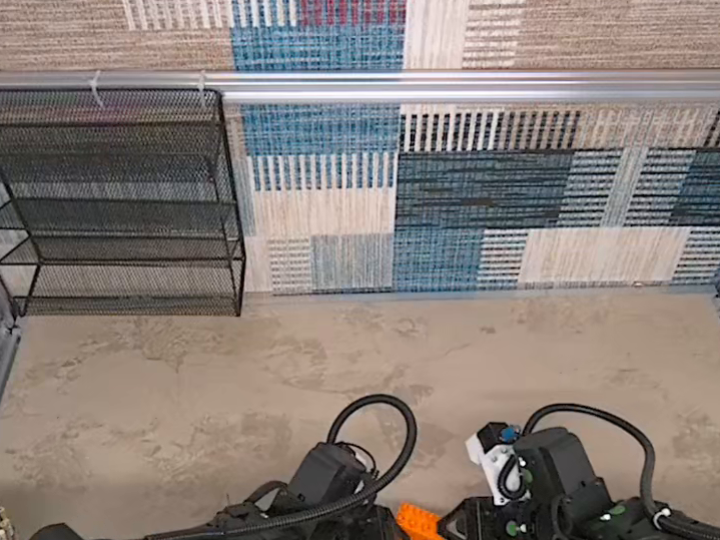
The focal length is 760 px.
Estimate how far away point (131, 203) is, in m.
1.125
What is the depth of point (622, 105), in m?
1.026
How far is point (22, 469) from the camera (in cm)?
104.2
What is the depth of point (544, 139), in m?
1.064
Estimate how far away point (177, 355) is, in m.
1.172
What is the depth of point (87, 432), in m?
1.082
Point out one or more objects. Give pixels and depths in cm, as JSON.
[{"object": "black wire mesh shelf", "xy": [85, 200], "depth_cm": 112.0}]
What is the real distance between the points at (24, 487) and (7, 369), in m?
0.228
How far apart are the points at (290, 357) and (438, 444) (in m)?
0.265
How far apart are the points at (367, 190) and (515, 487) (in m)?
0.520
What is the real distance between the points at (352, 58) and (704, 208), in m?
0.592
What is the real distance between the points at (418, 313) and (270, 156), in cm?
34.2
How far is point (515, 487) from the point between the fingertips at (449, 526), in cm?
12.5
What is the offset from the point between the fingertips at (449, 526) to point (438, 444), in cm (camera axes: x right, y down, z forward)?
0.5, -8.5, 14.3
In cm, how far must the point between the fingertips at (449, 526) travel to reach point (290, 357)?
38.2
